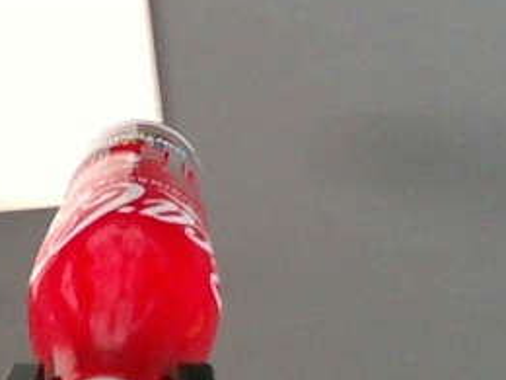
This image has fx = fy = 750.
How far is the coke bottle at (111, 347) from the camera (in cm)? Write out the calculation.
Actual size ~ 4.1 cm
Edge pixels: (31, 347), (210, 349)
Size in pixels = sqrt((210 - 31)**2 + (349 - 347)**2) = 179 px
Depth = focal length * actual size / size in pixels = 750 * 4.1 / 179 = 17.2 cm
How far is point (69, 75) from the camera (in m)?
0.536
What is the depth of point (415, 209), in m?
0.546
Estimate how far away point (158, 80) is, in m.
0.536
